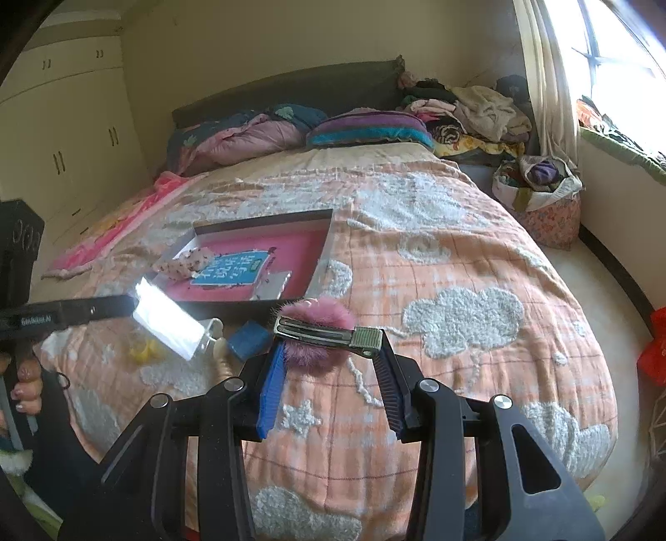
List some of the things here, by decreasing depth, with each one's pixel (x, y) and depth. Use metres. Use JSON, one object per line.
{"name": "pink box", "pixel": [298, 244], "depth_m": 0.409}
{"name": "blue card", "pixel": [244, 268], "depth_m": 0.369}
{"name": "pink blanket", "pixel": [459, 289], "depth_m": 0.278}
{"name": "blue square object", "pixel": [252, 339], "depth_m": 0.243}

